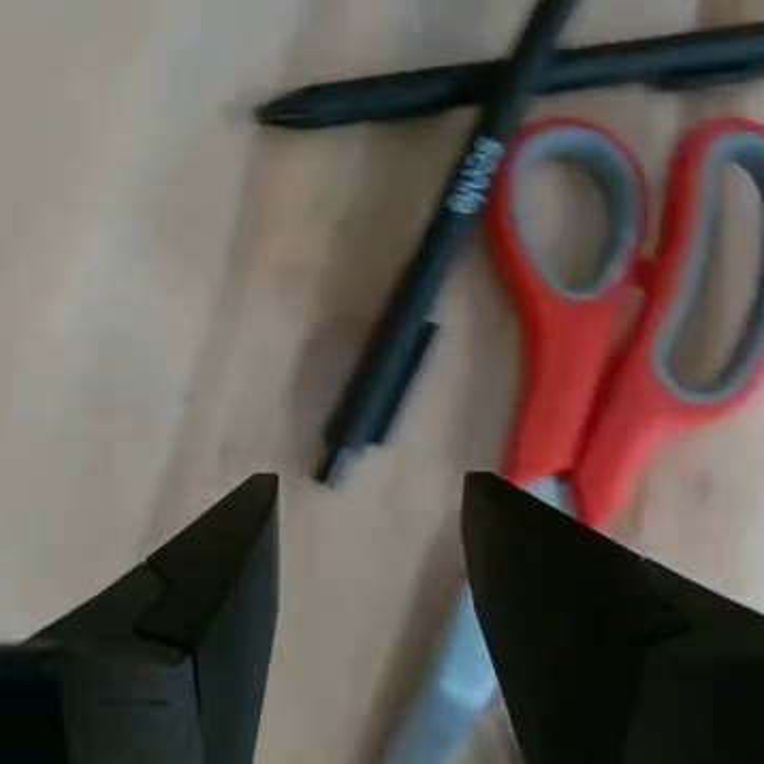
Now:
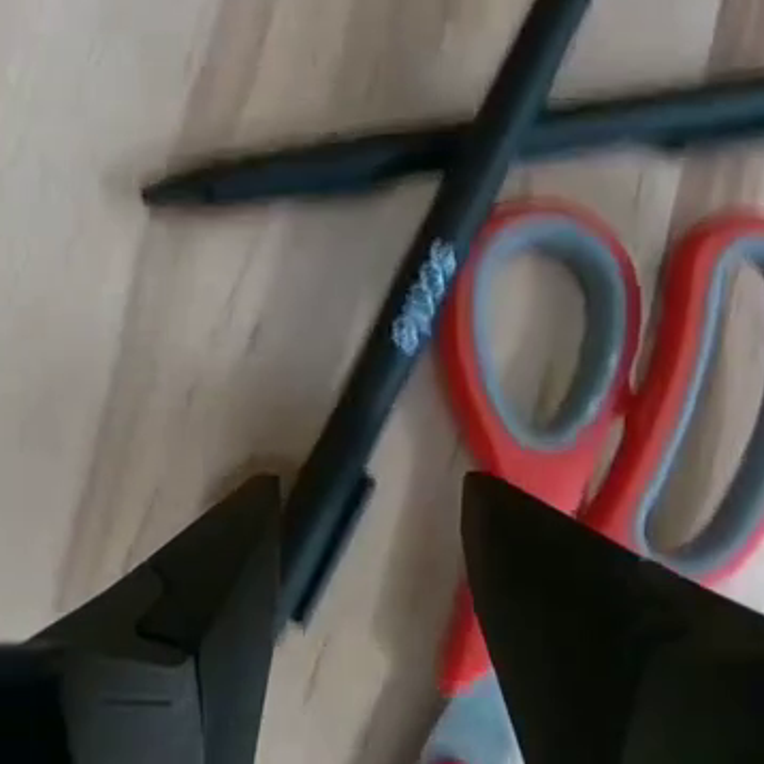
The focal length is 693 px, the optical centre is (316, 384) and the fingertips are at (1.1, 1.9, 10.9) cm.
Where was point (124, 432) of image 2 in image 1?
[235, 302]
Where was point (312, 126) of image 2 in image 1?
[385, 67]
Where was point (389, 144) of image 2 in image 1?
[443, 75]
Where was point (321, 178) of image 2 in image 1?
[393, 97]
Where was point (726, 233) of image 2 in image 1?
[716, 133]
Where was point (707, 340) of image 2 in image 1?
[707, 218]
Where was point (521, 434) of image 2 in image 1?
[557, 286]
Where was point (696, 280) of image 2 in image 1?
[693, 170]
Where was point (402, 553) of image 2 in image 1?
[467, 383]
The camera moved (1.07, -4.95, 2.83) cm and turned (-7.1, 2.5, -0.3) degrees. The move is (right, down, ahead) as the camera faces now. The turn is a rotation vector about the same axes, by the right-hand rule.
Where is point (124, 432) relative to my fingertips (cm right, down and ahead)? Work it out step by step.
In image 1: (235, 302)
Lens distortion: small
With the camera's turn undone = (235, 302) rotated by (7.1, -2.5, 0.3) degrees = (203, 212)
Parallax in y = 212 - 432 = -220 px
Pixels from centre = 212 - 384 = -172 px
Depth = (focal length * move down - pixels from centre * move ahead) / parallax = (693 * (-4.95) - (-172) * 2.83) / (-220) = (-3430.35 - (-486.76)) / (-220) = -2943.59 / (-220) = 13.4 cm
Right of the camera = (x - centre x) * depth / focal length = (124 - 316) * 13.4 / 693 = -3.7 cm
Down from the camera = (y - centre y) * depth / focal length = (432 - 384) * 13.4 / 693 = 0.9 cm
Offset = (right, down, depth) - fingertips = (-3.7, 0.9, 13.4) - (1.1, 1.9, 10.9) = (-4.8, -1.0, 2.5) cm
Between the fingers? no
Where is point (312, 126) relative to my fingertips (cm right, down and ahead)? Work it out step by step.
In image 1: (385, 67)
Lens distortion: small
With the camera's turn undone = (385, 67) rotated by (7.1, -2.5, 0.3) degrees = (360, -42)
Parallax in y = -42 - 126 = -168 px
Pixels from centre = -42 - 384 = -426 px
Depth = (focal length * move down - pixels from centre * move ahead) / parallax = (693 * (-4.95) - (-426) * 2.83) / (-168) = (-3430.35 - (-1205.58)) / (-168) = -2224.77 / (-168) = 13.2 cm
Right of the camera = (x - centre x) * depth / focal length = (312 - 316) * 13.2 / 693 = -0.1 cm
Down from the camera = (y - centre y) * depth / focal length = (126 - 384) * 13.2 / 693 = -4.9 cm
Offset = (right, down, depth) - fingertips = (-0.1, -4.9, 13.2) - (1.1, 1.9, 10.9) = (-1.2, -6.8, 2.3) cm
Between the fingers? no
